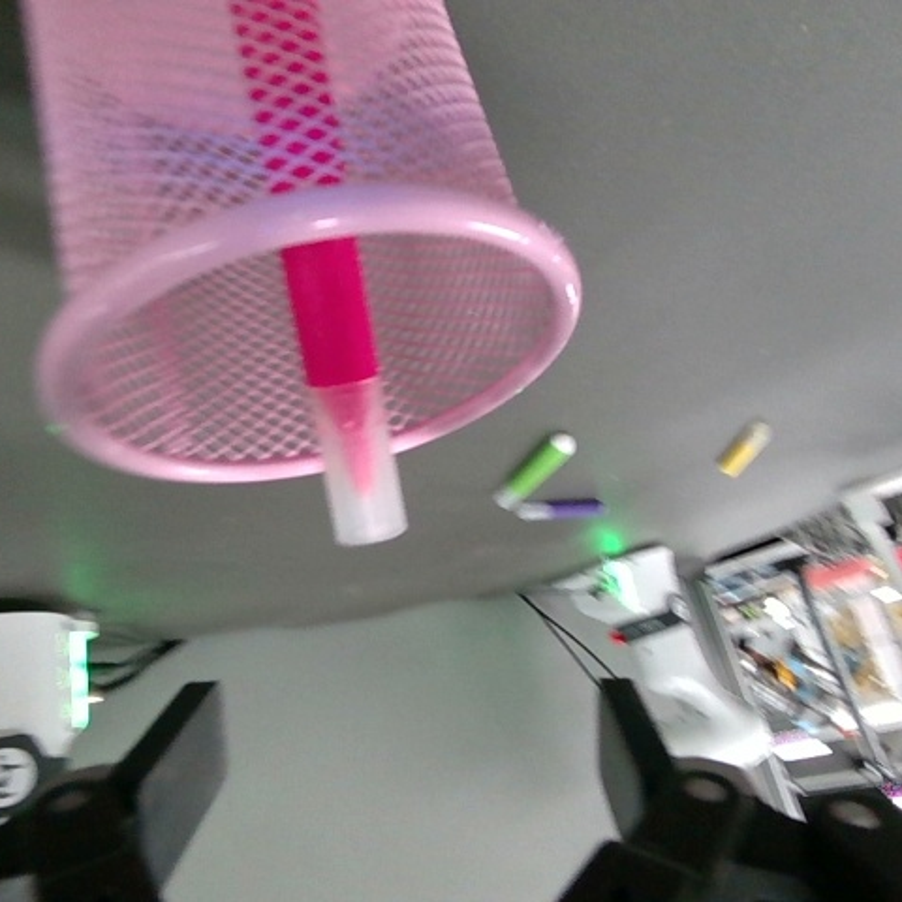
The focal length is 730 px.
[request] In the wrist cam view, is the pink marker at [322, 320] up or down from where the gripper points, and by how much? Answer in inches. Roughly is fine. Answer in a sentence.
[reply] According to the wrist camera, the pink marker at [322, 320] sits relative to the claw's center line at 4 in up.
[request] Tell me which way, left or right, the TCP should go for the pink marker at [322, 320]. Answer in a sentence.
[reply] The pink marker at [322, 320] is positioned to the gripper's left.
